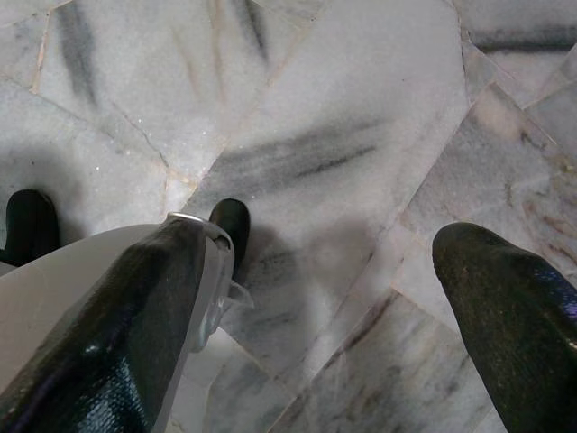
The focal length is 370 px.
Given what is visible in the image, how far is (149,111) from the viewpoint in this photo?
60.9 centimetres

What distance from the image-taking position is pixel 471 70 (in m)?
0.655

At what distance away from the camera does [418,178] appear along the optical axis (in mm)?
654

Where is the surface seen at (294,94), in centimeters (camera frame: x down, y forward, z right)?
(-20.5, 62.6, 1.3)

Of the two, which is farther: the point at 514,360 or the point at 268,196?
the point at 268,196

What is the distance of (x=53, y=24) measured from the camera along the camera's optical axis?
59.0 cm

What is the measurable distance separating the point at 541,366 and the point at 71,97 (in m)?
0.702

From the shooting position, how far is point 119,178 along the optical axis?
60.9 centimetres

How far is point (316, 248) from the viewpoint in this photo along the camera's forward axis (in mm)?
642

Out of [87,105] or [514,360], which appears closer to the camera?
[514,360]

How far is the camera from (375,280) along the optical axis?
0.655 m

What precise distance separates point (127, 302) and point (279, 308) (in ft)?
1.971

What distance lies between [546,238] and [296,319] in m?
0.508

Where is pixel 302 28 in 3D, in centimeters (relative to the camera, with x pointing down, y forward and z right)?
(-31.6, 62.0, 2.7)

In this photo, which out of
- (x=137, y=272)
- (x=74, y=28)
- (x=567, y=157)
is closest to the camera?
(x=137, y=272)

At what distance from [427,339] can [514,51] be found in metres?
0.552

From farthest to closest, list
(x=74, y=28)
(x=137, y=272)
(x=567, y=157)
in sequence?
(x=567, y=157) > (x=74, y=28) > (x=137, y=272)

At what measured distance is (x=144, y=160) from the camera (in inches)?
24.07

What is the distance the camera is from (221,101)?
618mm

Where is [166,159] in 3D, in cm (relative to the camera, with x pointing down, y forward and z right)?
(-9.2, 61.5, -20.3)

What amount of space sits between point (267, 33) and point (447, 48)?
0.323 meters

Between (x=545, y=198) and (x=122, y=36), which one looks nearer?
(x=122, y=36)

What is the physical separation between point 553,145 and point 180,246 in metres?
0.811
